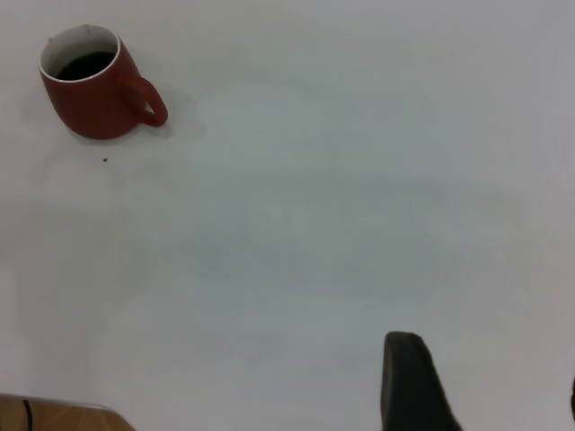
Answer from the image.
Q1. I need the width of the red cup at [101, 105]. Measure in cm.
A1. Approximately 7.9 centimetres.

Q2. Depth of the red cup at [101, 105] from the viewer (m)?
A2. I'd estimate 0.480 metres.

